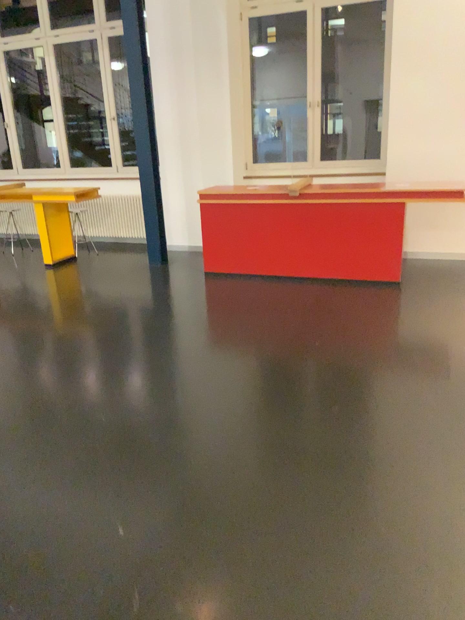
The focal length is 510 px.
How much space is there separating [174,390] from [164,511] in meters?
1.03

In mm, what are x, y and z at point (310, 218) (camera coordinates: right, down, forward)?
(755, -820, 4945)

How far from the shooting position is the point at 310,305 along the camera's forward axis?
4375 millimetres

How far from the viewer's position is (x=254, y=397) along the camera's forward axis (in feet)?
9.61

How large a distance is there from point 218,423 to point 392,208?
290 centimetres

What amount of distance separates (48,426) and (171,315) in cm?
172

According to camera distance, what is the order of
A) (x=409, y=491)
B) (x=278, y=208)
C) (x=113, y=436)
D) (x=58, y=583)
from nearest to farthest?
1. (x=58, y=583)
2. (x=409, y=491)
3. (x=113, y=436)
4. (x=278, y=208)

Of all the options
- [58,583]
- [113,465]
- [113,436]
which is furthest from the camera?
[113,436]

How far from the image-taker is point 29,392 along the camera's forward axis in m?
3.11

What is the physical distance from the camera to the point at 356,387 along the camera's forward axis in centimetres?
299

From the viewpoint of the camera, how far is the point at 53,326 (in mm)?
4148

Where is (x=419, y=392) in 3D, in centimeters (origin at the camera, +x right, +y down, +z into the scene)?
(106, 50, 289)

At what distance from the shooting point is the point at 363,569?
5.77ft

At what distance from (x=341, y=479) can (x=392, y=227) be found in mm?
3052

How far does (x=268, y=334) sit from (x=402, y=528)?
2008 millimetres

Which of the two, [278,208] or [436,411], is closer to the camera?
[436,411]

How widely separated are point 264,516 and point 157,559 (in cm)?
44

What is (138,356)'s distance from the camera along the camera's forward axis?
11.7 feet

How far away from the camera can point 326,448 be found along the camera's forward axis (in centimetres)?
243

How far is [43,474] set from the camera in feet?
7.70

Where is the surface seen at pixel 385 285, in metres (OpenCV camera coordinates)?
(1.44, -0.16, 4.84)

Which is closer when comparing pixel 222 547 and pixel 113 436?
pixel 222 547
